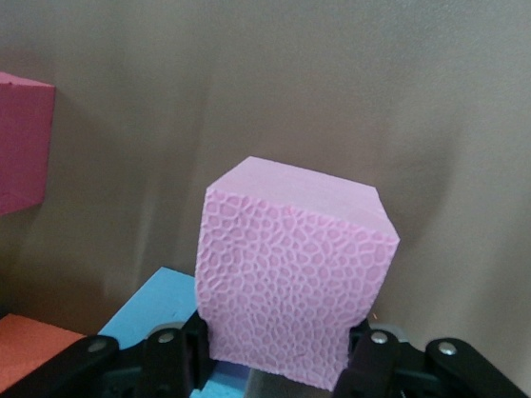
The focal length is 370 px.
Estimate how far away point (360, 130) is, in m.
0.167
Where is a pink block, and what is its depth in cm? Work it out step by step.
Position in the image: (298, 244)
Edges: (199, 246), (376, 295)
Size in the image = √((376 - 199)² + (295 - 246)²) = 184 px
Real size ≈ 5.8 cm
Distance from the camera = focal length × real size / size in the image = 370 × 5.8 / 184 = 11.7 cm
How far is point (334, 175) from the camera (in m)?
0.172
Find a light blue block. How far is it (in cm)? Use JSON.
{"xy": [165, 301], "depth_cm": 16.1}
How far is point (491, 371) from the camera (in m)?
0.099
